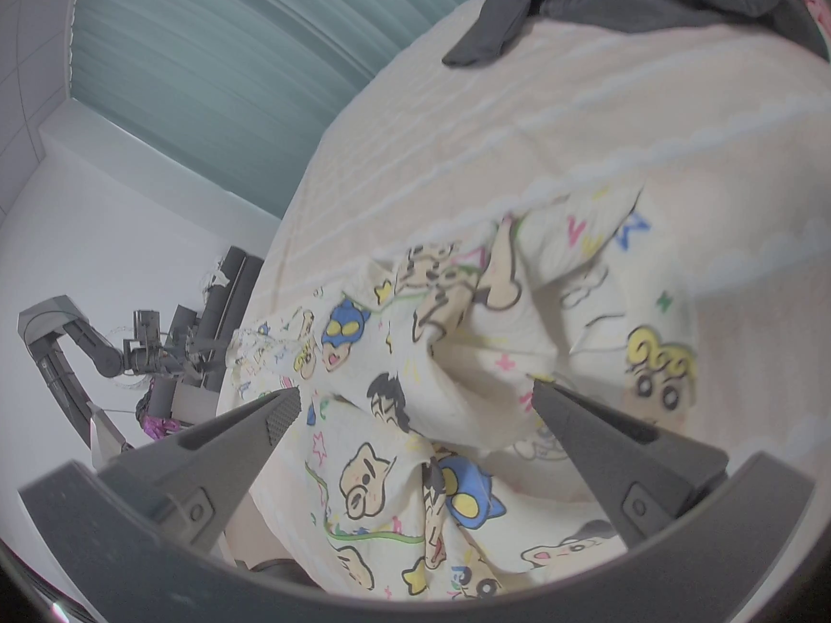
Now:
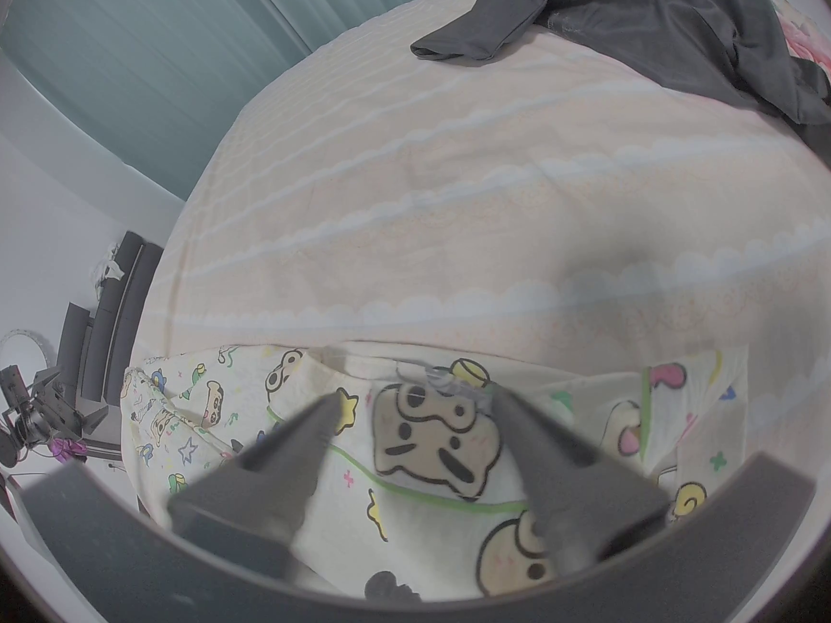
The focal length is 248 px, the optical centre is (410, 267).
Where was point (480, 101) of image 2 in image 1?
[486, 92]
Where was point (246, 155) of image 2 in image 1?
[332, 168]
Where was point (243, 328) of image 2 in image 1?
[332, 275]
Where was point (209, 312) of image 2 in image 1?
[308, 275]
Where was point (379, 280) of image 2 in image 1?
[417, 219]
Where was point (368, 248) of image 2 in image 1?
[412, 203]
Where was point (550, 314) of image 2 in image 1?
[512, 211]
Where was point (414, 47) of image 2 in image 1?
[443, 61]
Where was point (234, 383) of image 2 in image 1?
[323, 306]
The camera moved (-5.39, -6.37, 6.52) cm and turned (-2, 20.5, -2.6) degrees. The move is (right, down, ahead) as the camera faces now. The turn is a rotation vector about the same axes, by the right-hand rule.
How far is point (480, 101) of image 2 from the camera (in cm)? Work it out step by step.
Same point in image 1: (486, 92)
Lens distortion: too large to triangulate
Depth ≈ 19.0 cm
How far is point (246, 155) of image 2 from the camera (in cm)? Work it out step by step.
Same point in image 1: (332, 168)
Lens distortion: too large to triangulate
Depth ≈ 44.0 cm
